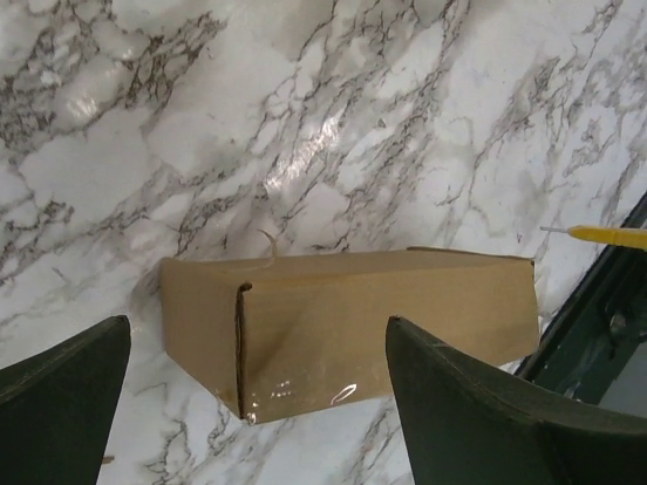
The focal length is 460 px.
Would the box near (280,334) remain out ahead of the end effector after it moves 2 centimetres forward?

Nope.

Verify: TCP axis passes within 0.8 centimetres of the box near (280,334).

Nope.

